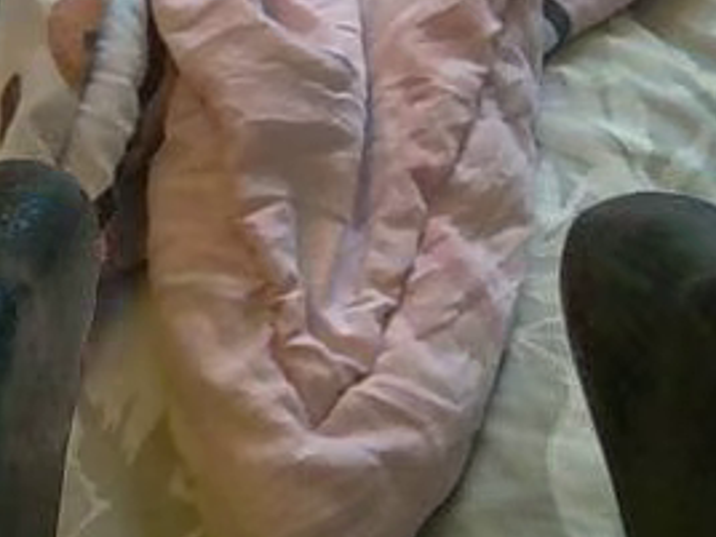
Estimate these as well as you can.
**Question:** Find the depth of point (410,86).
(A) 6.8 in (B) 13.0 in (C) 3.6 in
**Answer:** B

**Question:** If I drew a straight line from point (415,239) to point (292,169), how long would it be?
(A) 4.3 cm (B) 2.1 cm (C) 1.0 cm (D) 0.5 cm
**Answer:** A

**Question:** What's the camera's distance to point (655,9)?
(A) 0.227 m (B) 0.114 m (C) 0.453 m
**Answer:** C

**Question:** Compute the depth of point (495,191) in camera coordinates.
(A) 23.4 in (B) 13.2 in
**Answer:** B

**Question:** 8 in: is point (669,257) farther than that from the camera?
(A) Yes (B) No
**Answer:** B

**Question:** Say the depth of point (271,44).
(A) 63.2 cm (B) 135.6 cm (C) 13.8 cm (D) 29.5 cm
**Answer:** D

